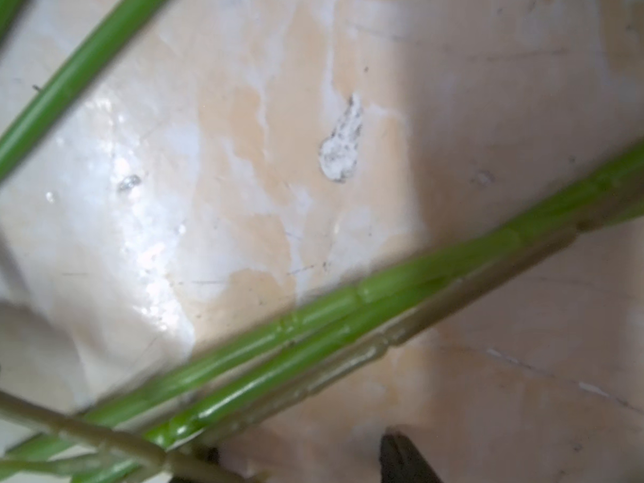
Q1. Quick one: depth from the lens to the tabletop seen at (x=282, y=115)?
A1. Roughly 7.5cm

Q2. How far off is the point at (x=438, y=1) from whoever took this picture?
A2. Roughly 7.4cm

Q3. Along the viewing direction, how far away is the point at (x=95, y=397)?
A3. Roughly 8.4cm

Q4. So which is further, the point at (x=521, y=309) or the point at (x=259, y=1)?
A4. The point at (x=521, y=309)

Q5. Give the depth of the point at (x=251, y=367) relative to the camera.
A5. Roughly 8.5cm

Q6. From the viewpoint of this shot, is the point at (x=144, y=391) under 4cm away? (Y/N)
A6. N

